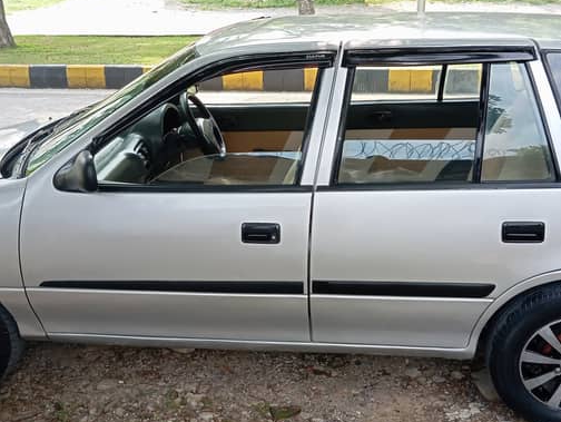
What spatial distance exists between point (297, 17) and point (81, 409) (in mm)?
2036

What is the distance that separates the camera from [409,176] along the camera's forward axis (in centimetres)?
295

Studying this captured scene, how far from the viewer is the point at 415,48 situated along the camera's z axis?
2.95 metres

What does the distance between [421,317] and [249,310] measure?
2.11 ft

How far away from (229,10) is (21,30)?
7026 millimetres

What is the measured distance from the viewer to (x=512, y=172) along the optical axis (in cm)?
285

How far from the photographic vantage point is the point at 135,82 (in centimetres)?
342

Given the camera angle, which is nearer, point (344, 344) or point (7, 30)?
point (344, 344)

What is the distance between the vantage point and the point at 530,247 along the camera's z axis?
109 inches

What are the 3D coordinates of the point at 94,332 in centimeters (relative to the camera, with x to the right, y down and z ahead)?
(-76, 49, 315)

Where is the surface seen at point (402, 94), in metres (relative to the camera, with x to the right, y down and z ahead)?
(0.54, -0.52, 3.47)

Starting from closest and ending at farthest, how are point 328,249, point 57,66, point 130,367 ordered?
point 328,249 < point 130,367 < point 57,66

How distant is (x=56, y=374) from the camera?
3.43 m

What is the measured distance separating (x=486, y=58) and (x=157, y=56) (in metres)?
10.5

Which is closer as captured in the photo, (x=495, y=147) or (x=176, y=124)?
(x=495, y=147)

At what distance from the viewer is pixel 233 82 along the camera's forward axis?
4032 millimetres

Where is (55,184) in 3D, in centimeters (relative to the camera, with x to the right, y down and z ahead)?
(-85, -10, 294)

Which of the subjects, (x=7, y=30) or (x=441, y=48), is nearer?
(x=441, y=48)

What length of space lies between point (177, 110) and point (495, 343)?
1.72m

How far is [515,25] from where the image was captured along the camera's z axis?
3251 millimetres

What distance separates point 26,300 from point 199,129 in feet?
3.72

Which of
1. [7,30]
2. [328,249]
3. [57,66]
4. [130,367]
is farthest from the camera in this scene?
[7,30]

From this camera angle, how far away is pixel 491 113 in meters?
2.92
